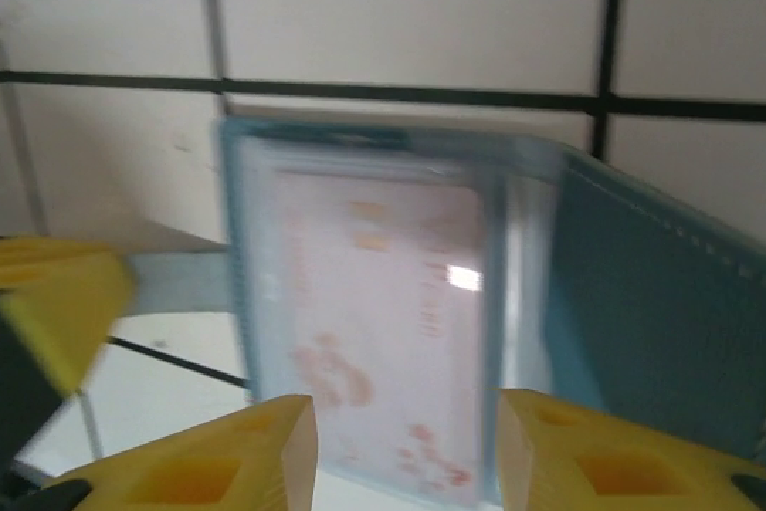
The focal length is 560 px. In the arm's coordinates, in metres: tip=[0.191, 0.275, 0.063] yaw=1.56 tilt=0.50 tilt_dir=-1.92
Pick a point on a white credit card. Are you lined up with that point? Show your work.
White credit card: pixel (382, 254)
Spot straight below the gripper: (483, 317)
Gap right in the picture ≈ -0.025 m
Gap up in the picture ≈ 0.012 m
Picture right, in the arm's axes = (cos(yaw), sin(yaw)) = (cos(1.56), sin(1.56)) = (0.011, 1.000)
Picture up, in the arm's axes = (-sin(yaw), cos(yaw)) = (-1.000, 0.011)
Move = gap right · picture right + gap up · picture up = -0.025 · (0.011, 1.000) + 0.012 · (-1.000, 0.011) = (-0.012, -0.025) m
New position = tip + move = (0.191, 0.275) + (-0.012, -0.025) = (0.179, 0.250) m
Distance to move = √((-0.012)² + (-0.025)²) = 0.028 m
Lined up (within 0.02 m)? 0.028 ≥ 0.02, so no
